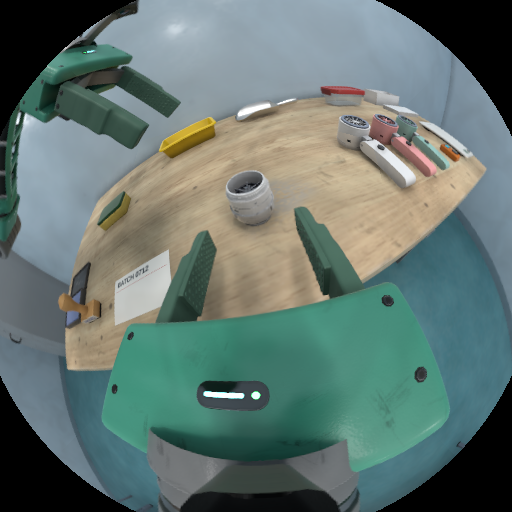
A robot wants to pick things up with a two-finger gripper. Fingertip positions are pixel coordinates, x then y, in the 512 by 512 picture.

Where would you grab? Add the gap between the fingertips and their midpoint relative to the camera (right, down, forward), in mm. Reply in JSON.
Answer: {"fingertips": [[222, 215], [283, 194]], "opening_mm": 72, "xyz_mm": [-4, -57, 182]}

